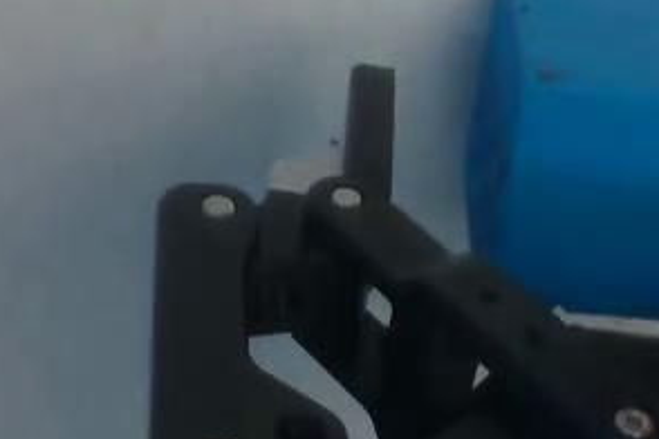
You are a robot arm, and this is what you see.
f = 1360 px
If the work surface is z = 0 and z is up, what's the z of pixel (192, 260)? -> 10.9 centimetres.
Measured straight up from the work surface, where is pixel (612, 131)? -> 5.1 centimetres.
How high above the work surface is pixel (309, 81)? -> 0.0 centimetres.
